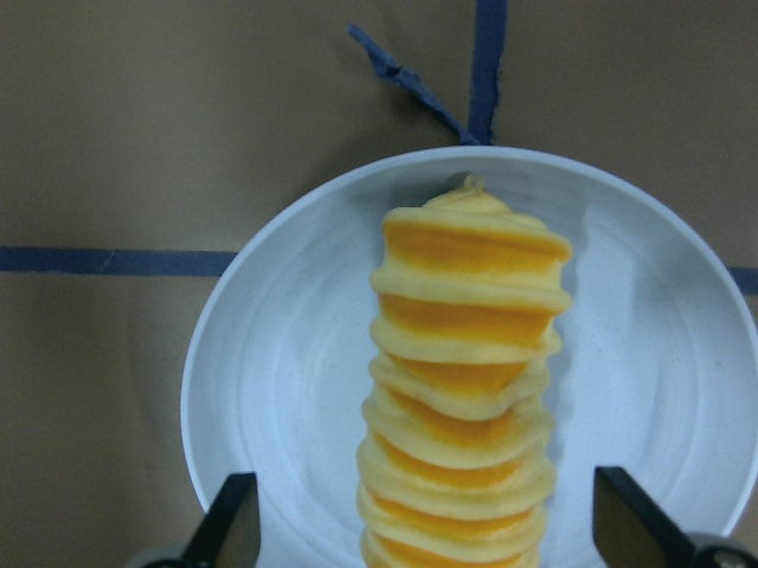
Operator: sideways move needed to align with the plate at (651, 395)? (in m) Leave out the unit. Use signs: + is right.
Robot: 0.096
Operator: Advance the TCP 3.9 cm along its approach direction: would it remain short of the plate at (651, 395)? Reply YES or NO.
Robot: YES
